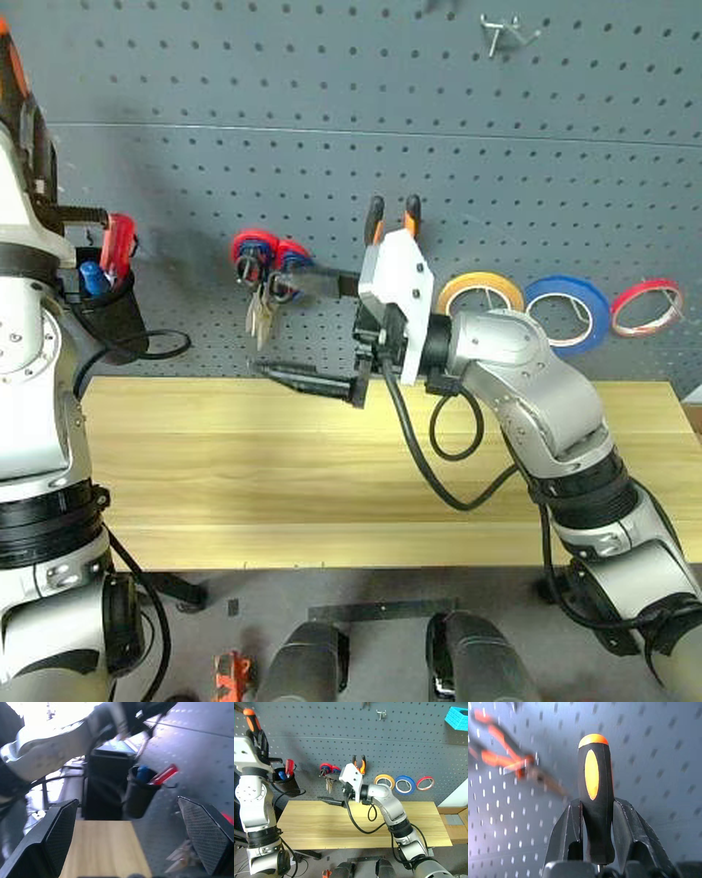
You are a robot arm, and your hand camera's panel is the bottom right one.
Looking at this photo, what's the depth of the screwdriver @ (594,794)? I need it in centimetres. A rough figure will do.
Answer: Depth: 9 cm.
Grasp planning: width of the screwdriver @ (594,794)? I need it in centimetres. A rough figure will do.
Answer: The screwdriver @ (594,794): about 2 cm.
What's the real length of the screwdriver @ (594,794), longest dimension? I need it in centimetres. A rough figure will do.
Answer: My estimate is 9 cm.
